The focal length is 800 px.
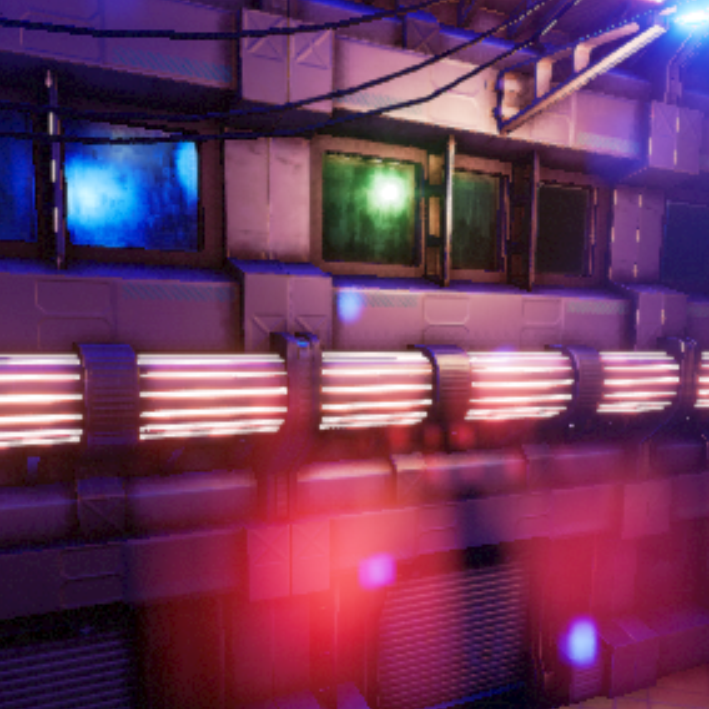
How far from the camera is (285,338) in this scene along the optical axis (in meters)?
7.45

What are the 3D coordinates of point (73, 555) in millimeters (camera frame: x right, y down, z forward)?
(-2453, 1835, 7282)

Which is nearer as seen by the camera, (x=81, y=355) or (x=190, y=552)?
(x=81, y=355)

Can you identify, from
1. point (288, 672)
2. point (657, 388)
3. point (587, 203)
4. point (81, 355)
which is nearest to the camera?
point (81, 355)

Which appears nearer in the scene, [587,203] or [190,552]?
[190,552]

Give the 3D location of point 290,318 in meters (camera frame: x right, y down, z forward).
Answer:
(-0.56, -0.29, 7.87)

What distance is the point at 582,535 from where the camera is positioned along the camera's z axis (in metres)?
9.81

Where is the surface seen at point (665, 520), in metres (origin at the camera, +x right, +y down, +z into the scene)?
(4.24, 2.28, 10.25)

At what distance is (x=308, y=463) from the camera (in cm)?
852

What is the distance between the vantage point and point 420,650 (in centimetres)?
956

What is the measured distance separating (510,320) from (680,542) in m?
5.24

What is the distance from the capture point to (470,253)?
31.7 feet

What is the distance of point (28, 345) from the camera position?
7069mm

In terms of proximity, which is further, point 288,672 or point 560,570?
point 560,570

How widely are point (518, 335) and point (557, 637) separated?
4328 millimetres

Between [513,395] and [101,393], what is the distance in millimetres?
4165

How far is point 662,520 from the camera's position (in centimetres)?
1022

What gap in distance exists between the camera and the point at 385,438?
829 centimetres

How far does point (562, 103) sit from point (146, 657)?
24.5 feet

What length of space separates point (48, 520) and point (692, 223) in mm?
9103

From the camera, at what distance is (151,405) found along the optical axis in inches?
274

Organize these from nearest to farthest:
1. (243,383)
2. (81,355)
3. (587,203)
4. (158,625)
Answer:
(81,355), (243,383), (158,625), (587,203)

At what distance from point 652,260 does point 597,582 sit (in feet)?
14.7
